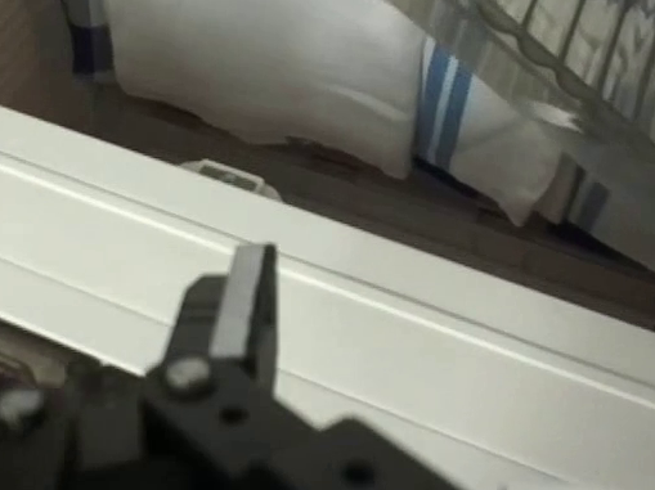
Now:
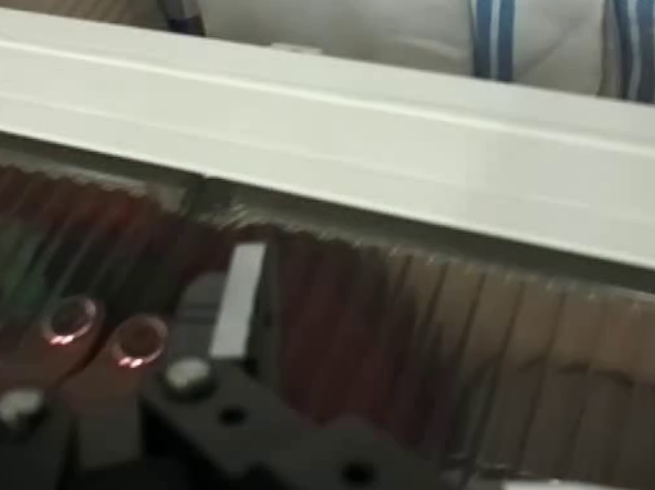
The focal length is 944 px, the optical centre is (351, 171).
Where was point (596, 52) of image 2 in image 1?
[555, 146]
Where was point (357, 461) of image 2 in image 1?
on the gripper
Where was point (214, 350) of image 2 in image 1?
on the gripper
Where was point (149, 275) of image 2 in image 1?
out of view
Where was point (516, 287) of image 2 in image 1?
out of view
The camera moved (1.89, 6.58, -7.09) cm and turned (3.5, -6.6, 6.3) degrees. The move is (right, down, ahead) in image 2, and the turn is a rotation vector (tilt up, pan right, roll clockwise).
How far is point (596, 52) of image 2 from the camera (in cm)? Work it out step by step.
In image 1: (555, 146)
Lens distortion: small
Without the rotation = (555, 146) rotated by (-3.5, 6.6, -6.3) degrees = (671, 175)
Shift in y = 175 - 52 = 123 px
Pixels from centre = 175 - 171 = 4 px
Depth = (focal length × move down - pixels from centre × move ahead) / shift = (944 × 6.58 - 4 × (-7.09)) / 123 = (6211.52 - (-28.36)) / 123 = 6239.88 / 123 = 50.7 cm
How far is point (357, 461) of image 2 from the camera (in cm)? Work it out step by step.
In image 1: it moves with the camera, so can't triangulate
Depth by eye ≈ 9.3 cm
